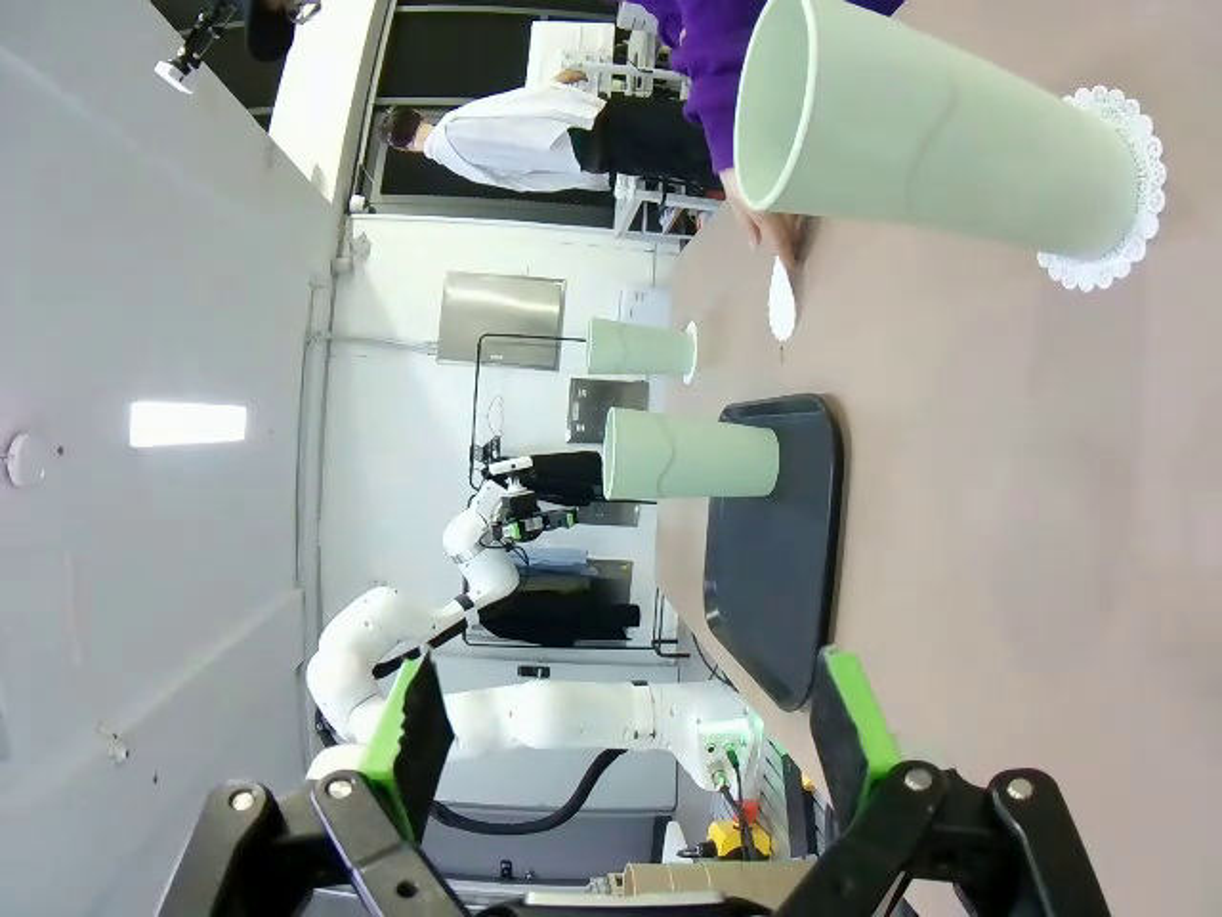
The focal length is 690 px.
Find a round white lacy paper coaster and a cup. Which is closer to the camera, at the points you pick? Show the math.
Round white lacy paper coaster: pixel (1121, 113), depth ≈ 21.1 cm
Cup: pixel (659, 457), depth ≈ 61.0 cm
Compare the depths: 21.1 < 61.0
Closer to the camera: round white lacy paper coaster
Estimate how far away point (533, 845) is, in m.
4.47
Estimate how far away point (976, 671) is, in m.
0.32
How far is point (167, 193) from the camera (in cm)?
225.7
